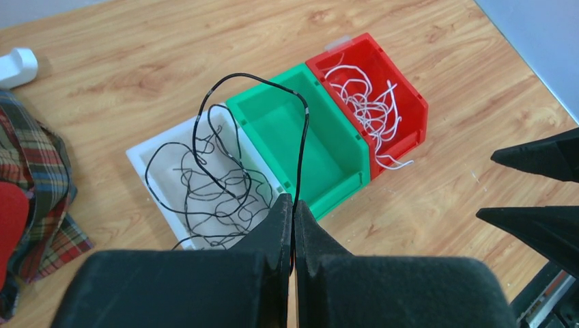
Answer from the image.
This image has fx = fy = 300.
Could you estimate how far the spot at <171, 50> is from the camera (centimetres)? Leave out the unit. 44.0
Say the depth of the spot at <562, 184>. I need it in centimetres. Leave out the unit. 52.4
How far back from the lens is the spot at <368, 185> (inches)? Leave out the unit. 17.4
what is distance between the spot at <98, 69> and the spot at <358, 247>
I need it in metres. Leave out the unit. 0.440
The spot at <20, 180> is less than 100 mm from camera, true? no
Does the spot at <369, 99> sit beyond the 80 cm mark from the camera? no
